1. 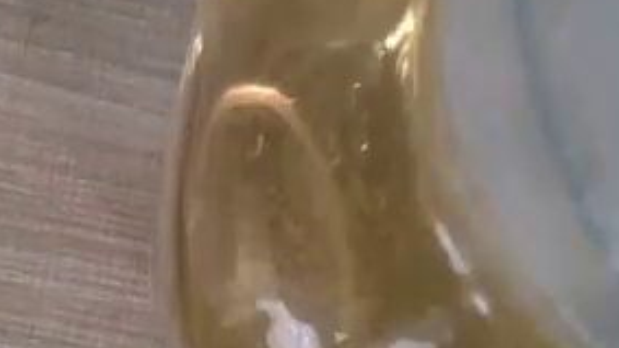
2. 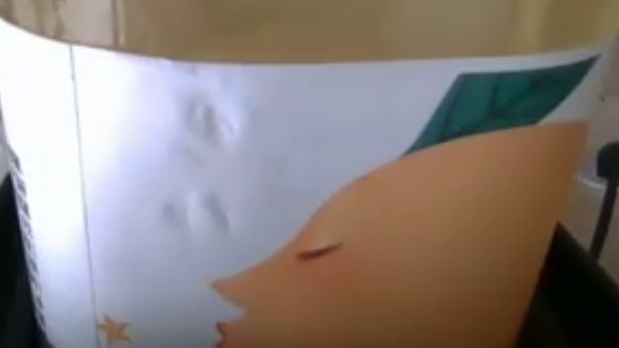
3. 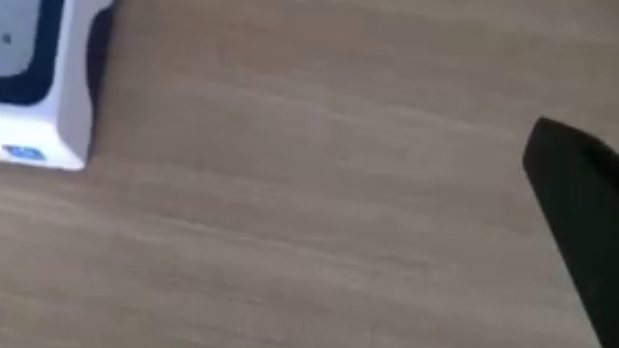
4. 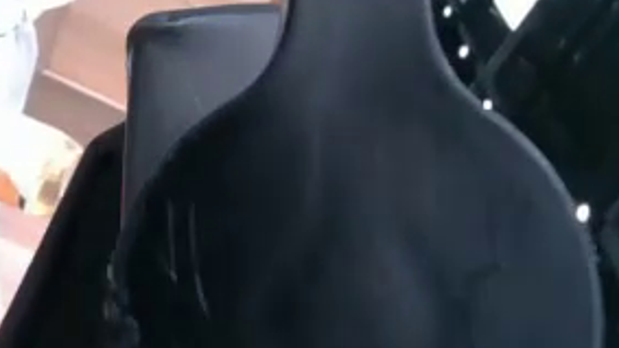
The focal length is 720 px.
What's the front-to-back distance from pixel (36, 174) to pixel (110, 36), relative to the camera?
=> Pixel (110, 36) is 0.418 meters farther back.
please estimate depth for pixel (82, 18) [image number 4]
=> Somewhere near 0.923 meters.
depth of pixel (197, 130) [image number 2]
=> The camera is 0.061 meters from pixel (197, 130).
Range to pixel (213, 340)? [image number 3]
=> 0.334 meters.
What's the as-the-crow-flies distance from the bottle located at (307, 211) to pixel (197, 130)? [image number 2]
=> Best guess: 0.012 meters.
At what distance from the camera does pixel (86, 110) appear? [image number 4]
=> About 0.960 meters from the camera.
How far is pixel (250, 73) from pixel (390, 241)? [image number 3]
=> Best guess: 0.107 meters.
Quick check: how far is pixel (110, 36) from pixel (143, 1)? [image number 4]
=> Roughly 0.067 meters.
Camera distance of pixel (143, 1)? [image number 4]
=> It's roughly 0.915 meters from the lens.
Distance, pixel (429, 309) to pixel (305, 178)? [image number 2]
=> I get 0.021 meters.
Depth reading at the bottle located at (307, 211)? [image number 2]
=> It's 0.065 meters away.
